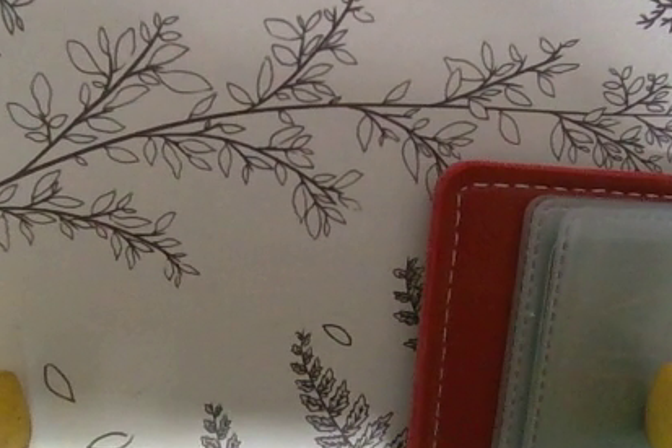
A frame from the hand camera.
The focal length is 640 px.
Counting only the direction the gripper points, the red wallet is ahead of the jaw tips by 0.5 inches.
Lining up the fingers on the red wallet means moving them 0.8 inches right and 1.0 inches up.
